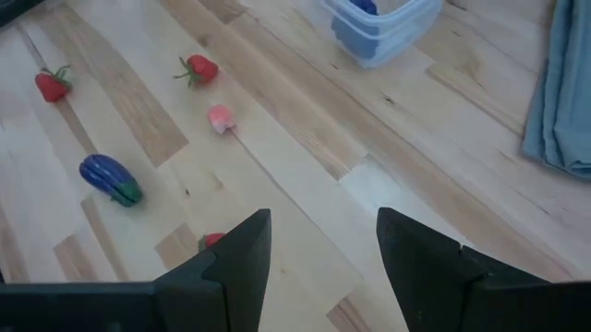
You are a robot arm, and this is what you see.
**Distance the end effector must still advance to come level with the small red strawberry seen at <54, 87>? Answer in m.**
0.287 m

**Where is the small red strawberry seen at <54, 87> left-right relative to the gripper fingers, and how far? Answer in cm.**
Left 31.4 cm

